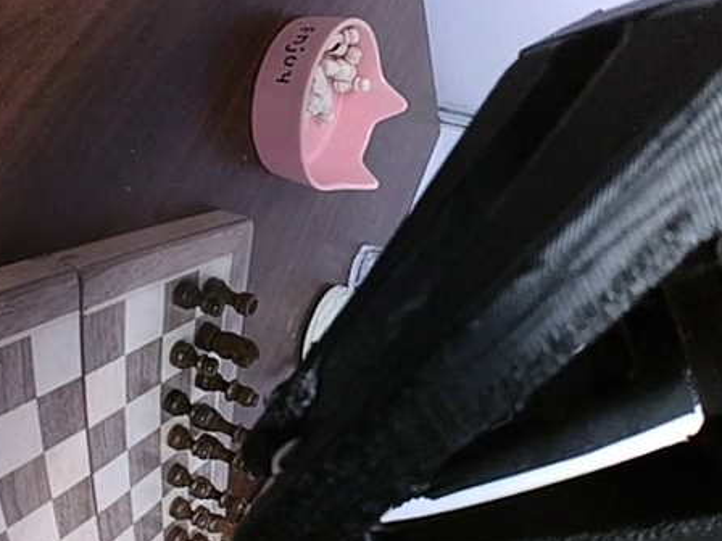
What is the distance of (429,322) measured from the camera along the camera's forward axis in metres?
0.05

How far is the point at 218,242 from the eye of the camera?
310mm

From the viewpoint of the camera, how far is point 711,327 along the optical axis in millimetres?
51

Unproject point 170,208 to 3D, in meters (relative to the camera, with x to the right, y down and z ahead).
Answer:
(-0.108, -0.035, 0.296)

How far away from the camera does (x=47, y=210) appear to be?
0.21 metres

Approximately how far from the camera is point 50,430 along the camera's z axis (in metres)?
0.21

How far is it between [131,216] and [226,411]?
0.565 feet

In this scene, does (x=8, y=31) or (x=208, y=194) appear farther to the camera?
(x=208, y=194)

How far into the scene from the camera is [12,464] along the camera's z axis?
0.637 ft

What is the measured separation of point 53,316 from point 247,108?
0.19 meters

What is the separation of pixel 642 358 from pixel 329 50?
0.35 meters

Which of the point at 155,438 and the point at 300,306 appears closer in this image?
the point at 155,438

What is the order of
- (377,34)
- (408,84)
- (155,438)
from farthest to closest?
(408,84), (377,34), (155,438)

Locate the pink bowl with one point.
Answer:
[307, 145]

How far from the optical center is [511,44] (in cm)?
67.0

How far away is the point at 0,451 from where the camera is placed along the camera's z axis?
0.19 metres

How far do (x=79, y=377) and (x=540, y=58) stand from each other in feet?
0.77

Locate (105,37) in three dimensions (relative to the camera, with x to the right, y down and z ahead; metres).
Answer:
(-0.115, -0.104, 0.212)
